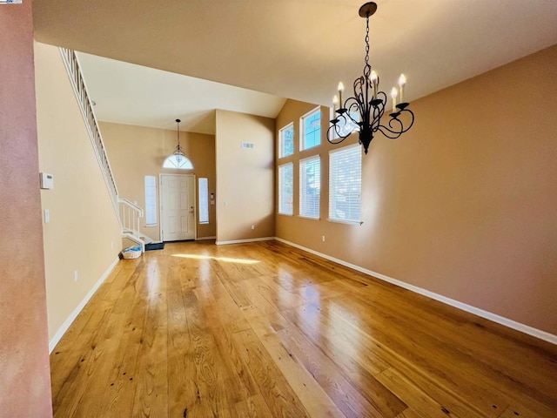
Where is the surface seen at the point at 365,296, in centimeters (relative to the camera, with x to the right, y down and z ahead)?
(115, 115, 295)

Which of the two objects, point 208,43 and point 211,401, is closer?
point 211,401

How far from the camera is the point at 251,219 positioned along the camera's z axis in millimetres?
6621

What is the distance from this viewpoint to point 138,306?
2676 mm

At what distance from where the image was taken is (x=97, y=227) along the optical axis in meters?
3.38

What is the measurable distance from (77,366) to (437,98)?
15.0ft

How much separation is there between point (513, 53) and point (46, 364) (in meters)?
4.13

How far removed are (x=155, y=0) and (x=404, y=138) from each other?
10.4 feet

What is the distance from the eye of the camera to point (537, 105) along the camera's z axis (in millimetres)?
2109

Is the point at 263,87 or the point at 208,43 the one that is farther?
the point at 263,87

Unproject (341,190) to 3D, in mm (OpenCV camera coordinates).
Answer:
(1234, -366, 4367)

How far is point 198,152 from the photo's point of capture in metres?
7.20

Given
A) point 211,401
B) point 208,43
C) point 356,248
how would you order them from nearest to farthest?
point 211,401
point 208,43
point 356,248

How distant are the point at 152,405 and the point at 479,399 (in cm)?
209

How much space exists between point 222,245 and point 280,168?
9.06ft

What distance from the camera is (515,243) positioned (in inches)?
89.5

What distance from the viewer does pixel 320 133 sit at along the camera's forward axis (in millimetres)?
4918

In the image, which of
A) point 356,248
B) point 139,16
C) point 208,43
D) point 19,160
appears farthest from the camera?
point 356,248

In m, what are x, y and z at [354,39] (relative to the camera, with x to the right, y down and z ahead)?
(0.69, -1.54, 2.04)

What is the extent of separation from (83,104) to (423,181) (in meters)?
4.73

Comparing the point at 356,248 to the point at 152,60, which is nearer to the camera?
the point at 152,60

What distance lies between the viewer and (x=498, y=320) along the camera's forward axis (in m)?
2.37

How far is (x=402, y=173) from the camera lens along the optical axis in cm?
327
